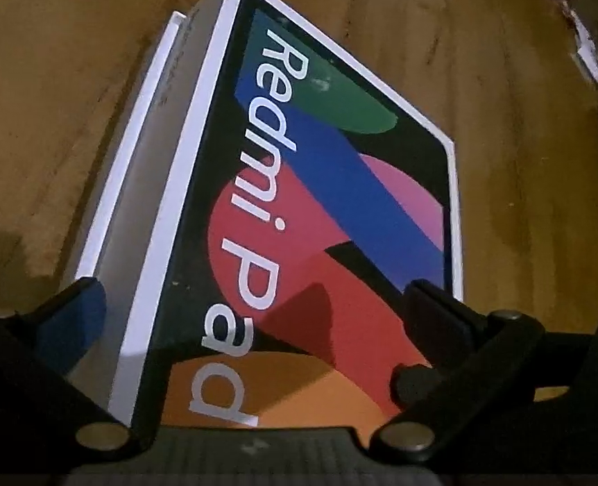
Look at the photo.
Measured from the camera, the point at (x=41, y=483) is 5 cm away.
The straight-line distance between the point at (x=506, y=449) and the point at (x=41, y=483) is 6 cm.
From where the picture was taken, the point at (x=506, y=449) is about 7 cm away.
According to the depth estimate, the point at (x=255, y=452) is 7 cm from the camera.
